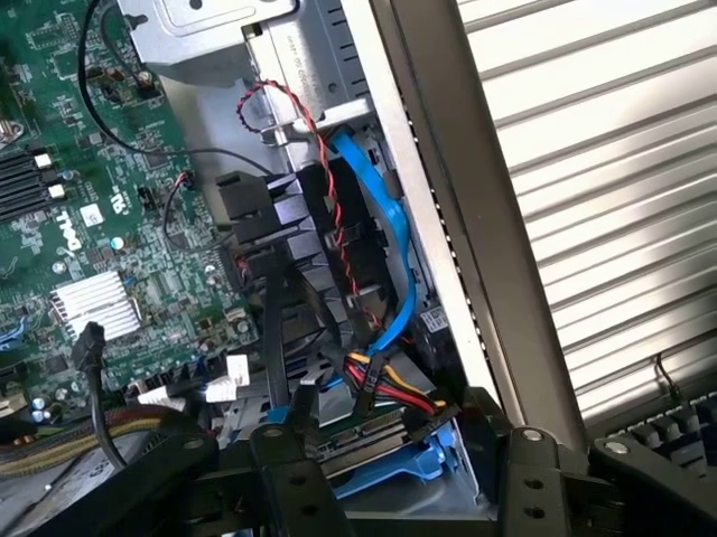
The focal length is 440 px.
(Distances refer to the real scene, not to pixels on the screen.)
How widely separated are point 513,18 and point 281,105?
23.5cm

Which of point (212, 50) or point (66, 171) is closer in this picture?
point (212, 50)

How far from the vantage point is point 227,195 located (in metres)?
0.239

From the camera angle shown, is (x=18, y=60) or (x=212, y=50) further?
(x=18, y=60)

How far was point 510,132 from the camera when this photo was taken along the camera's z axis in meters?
0.361

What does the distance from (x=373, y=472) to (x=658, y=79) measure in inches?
15.63

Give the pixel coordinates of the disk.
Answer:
(387,464)

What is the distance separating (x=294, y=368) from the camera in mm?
273

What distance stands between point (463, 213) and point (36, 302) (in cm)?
29.4

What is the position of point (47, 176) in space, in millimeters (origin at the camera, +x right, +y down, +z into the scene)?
(-196, -61, 276)

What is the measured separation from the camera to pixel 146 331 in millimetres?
312

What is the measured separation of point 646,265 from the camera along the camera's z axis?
39.1cm

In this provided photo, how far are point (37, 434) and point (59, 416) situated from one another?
47 mm

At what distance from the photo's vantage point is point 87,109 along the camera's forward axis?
27.7 centimetres

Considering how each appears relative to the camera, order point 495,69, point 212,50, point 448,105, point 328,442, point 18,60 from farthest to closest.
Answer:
point 495,69 > point 18,60 > point 212,50 > point 328,442 > point 448,105

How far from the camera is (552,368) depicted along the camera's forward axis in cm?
19.1

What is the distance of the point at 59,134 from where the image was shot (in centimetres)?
29.3

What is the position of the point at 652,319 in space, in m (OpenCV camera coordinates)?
(0.267, 0.042, 0.396)

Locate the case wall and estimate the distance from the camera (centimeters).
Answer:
[449, 223], 17.8 centimeters
